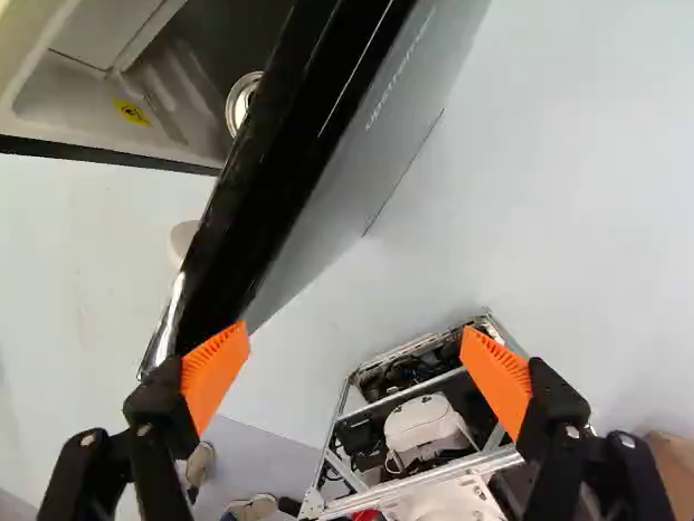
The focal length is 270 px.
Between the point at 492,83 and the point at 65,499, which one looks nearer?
the point at 65,499

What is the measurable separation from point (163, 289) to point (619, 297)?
1659 mm

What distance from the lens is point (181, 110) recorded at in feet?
1.27

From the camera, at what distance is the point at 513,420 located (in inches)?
4.56

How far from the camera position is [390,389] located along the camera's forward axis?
2.848 ft

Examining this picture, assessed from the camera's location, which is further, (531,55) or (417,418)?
(531,55)

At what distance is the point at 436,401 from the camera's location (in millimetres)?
580

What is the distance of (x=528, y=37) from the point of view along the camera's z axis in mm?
730

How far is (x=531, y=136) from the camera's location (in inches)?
30.45

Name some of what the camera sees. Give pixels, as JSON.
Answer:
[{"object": "door", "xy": [286, 162]}]

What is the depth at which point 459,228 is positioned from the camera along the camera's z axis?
0.86m

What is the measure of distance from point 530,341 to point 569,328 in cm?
12.8

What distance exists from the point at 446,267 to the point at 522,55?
0.64 m

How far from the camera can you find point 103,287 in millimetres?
1203

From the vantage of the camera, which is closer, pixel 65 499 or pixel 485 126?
pixel 65 499

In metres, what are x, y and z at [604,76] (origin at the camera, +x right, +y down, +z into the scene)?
(0.708, -0.508, 0.709)

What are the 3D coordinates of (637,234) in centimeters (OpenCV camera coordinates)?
(87.5, -7.9, 76.0)

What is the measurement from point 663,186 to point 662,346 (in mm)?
515
